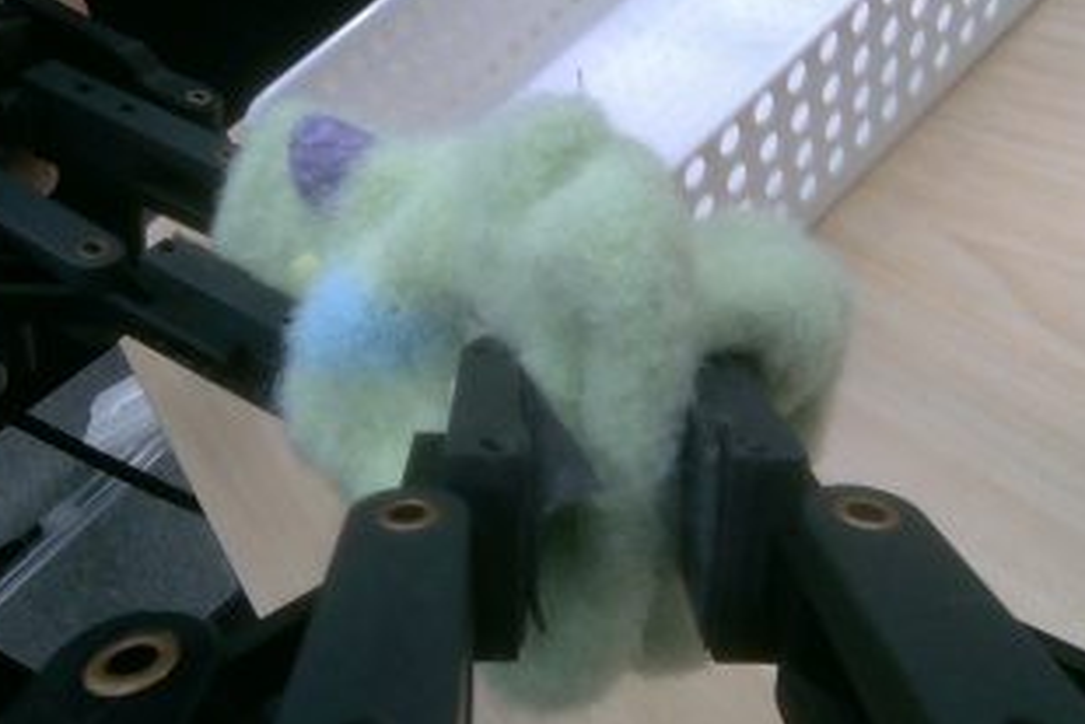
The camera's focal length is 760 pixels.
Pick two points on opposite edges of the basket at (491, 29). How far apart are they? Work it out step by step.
True span ≈ 27.4 cm
Edge pixels: (292, 71), (960, 71)
Span in the image = 960 - 292 = 668 px
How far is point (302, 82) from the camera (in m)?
0.34
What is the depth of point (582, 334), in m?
0.09
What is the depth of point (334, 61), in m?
0.35
